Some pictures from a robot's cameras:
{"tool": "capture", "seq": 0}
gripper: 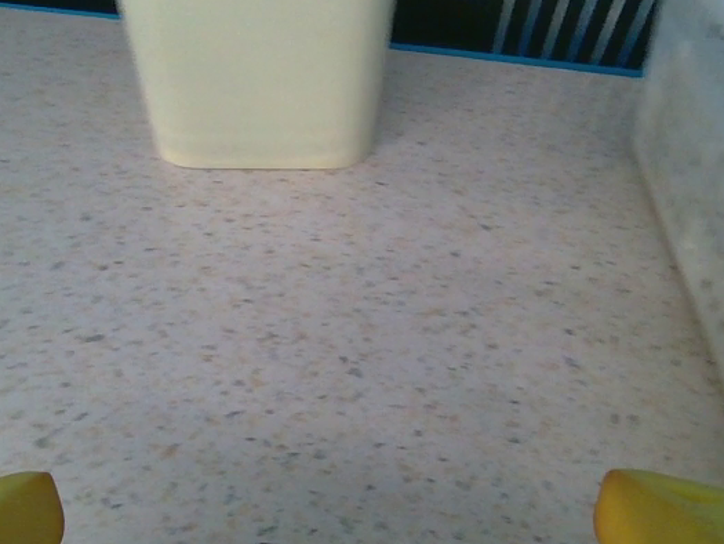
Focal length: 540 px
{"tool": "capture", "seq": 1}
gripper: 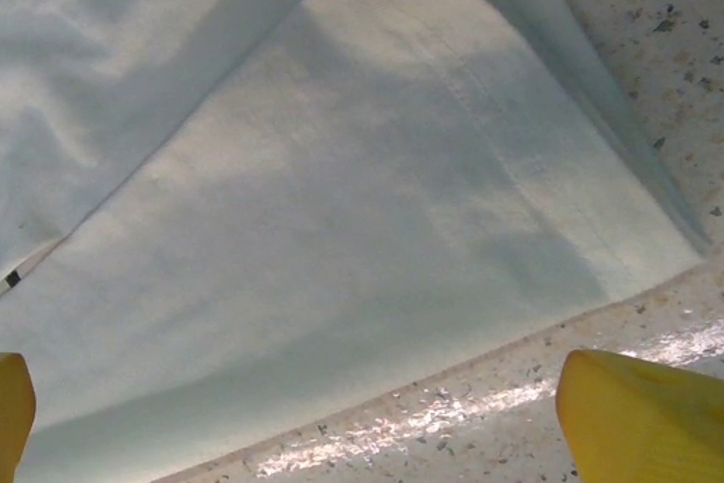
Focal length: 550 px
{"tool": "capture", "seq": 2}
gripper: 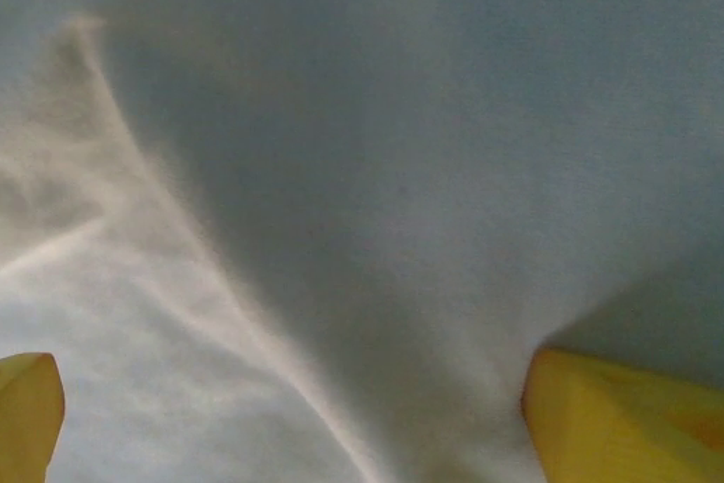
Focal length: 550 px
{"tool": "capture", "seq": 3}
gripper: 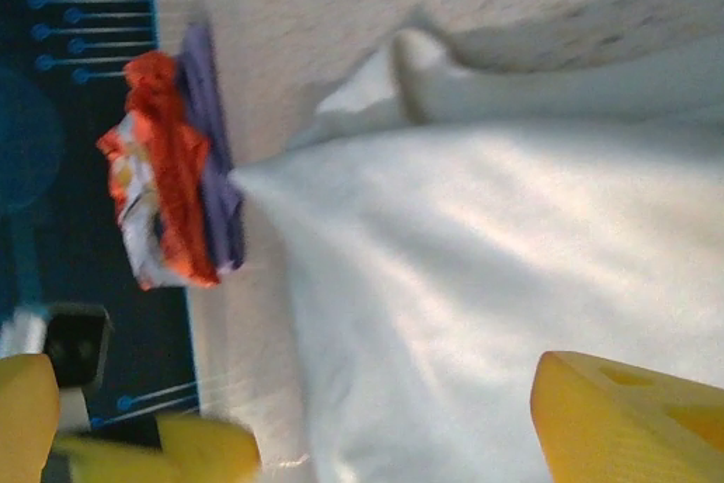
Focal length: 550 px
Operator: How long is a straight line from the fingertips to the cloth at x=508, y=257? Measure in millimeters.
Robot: It's 89 millimetres.
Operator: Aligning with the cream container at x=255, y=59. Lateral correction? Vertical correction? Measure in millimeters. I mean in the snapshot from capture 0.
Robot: The move is 30 millimetres to the left and 62 millimetres up.
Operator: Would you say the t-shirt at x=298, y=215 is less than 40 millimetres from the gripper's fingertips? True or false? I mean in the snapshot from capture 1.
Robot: False.
